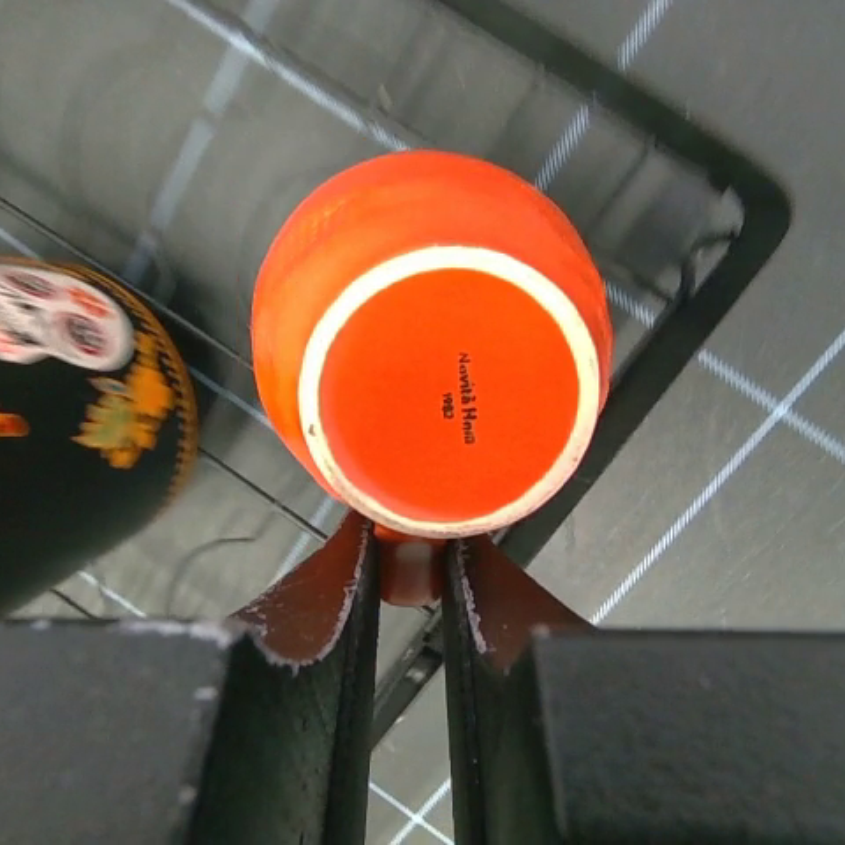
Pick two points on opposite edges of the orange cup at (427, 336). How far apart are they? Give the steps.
Actual size ≈ 5.4 cm
Edge pixels: (275, 241), (589, 439)
Size in the image = √((589 - 275)² + (439 - 241)²) = 371 px
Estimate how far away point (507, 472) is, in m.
0.089
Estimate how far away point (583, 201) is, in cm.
21.5
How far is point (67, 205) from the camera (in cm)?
25.4
